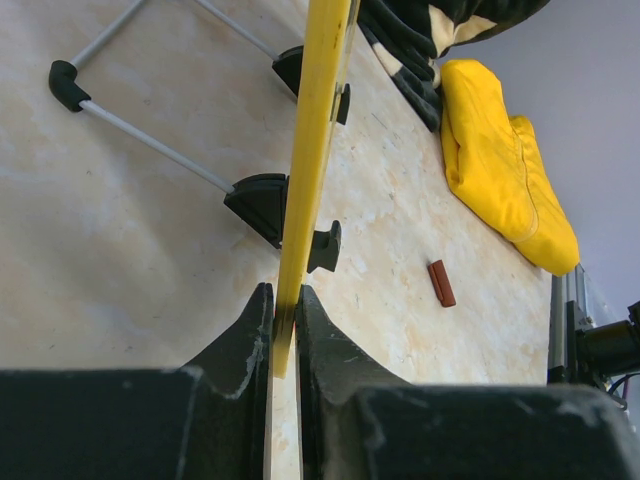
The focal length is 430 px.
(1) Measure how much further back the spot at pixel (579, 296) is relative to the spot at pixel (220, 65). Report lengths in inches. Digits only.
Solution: 18.3
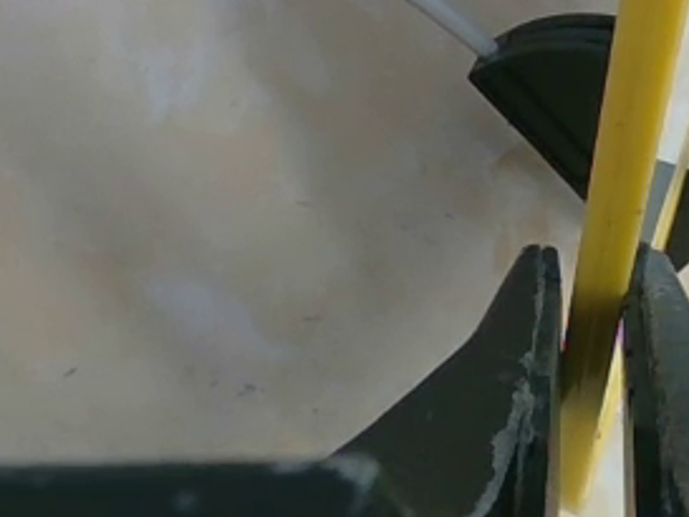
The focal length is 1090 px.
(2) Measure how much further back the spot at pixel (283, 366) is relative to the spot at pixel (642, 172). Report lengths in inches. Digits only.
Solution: 3.3
